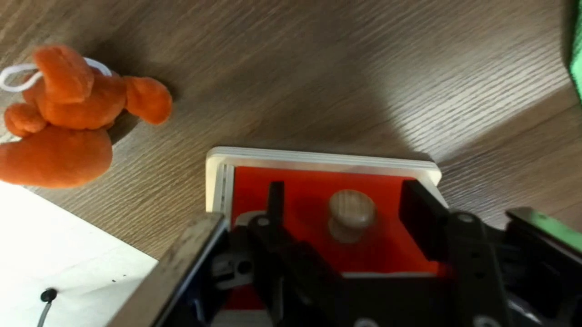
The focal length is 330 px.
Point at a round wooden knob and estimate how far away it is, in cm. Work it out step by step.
Position in the image: (353, 210)
Endpoints: (350, 243), (353, 190)
Size in pixels = √((353 - 350)² + (243 - 190)²) = 53 px
Physical size ≈ 2.6 cm
Distance from the camera = focal length · physical size / size in pixels = 330 · 2.6 / 53 = 16.2 cm
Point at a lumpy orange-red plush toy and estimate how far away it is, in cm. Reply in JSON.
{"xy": [67, 118], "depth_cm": 14.4}
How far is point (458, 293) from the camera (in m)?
0.083
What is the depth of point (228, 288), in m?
0.113
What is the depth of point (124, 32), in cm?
15.5
